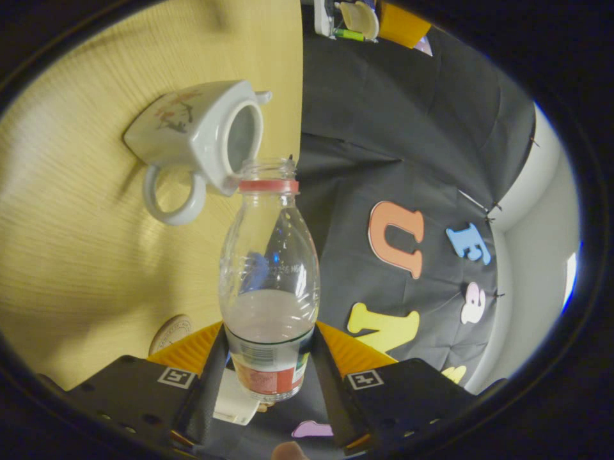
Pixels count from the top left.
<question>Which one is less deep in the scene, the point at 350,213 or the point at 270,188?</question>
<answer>The point at 270,188.</answer>
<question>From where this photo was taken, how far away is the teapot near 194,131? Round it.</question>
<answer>6 centimetres.</answer>
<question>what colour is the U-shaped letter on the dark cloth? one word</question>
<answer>Orange</answer>
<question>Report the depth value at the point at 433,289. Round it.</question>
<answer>76 centimetres.</answer>
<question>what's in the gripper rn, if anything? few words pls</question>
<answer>a clear plastic bottle</answer>
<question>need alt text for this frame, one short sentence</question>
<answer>A gripper works at a wooden table beside a black cloth with colourful letters on it.</answer>
